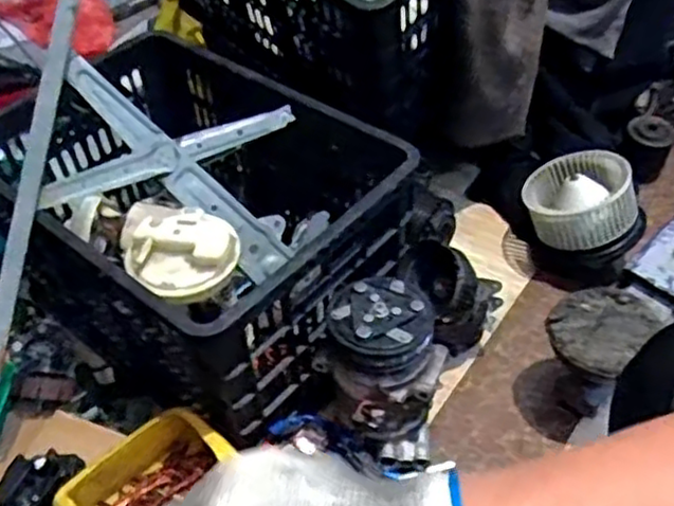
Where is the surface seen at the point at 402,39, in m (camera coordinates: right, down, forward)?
(0.082, -0.267, 0.919)

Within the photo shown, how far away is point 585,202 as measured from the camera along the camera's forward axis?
104.0 centimetres

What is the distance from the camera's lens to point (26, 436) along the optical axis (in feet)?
2.979

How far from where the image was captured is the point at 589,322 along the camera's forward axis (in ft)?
2.756

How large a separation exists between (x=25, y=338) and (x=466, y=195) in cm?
71.7

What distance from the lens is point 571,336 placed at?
829 millimetres

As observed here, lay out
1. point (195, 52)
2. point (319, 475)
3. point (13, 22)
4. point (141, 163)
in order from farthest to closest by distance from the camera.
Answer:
point (13, 22)
point (195, 52)
point (141, 163)
point (319, 475)

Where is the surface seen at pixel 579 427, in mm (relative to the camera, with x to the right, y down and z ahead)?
(298, 214, 897)

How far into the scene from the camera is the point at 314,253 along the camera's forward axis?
75.4 centimetres

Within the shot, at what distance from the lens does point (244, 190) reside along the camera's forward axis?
43.27 inches

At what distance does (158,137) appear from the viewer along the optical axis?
842mm

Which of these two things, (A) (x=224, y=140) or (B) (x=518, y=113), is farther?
(B) (x=518, y=113)

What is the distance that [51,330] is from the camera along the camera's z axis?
3.317 ft

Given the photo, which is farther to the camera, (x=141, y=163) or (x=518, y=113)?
(x=518, y=113)

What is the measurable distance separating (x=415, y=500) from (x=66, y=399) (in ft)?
2.442

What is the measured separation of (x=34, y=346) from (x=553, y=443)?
682 mm

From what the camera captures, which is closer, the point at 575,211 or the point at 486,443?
the point at 486,443

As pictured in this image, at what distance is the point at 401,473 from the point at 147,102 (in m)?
0.643

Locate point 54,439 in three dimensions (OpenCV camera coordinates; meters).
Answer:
(-0.347, 0.229, 0.899)

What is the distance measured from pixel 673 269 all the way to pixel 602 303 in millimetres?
146

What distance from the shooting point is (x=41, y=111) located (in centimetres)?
75.7

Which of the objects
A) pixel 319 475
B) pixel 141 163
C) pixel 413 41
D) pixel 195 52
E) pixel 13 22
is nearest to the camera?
pixel 319 475

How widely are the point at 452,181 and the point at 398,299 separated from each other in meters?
0.480
